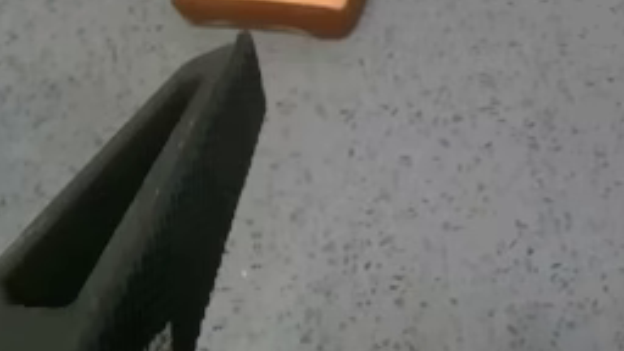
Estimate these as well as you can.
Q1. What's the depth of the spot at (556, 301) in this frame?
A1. That's 270 mm.

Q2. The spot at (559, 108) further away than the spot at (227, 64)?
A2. yes

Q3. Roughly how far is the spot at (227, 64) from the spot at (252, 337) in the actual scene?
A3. Looks like 178 mm.

